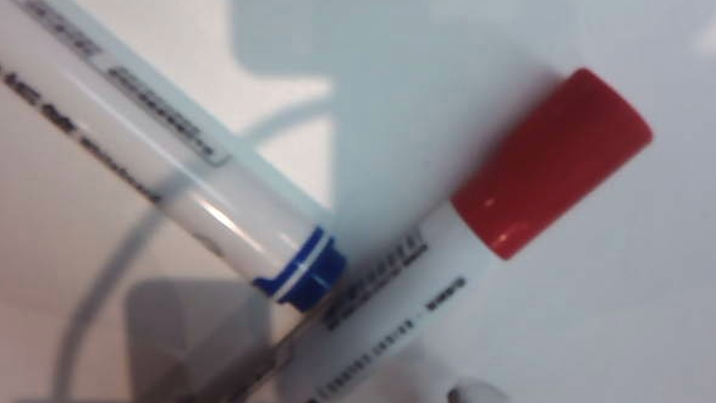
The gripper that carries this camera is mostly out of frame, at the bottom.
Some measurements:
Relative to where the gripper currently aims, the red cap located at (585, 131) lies 4.2 cm to the right and 4.2 cm up.
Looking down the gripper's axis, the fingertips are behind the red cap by 1.9 cm.
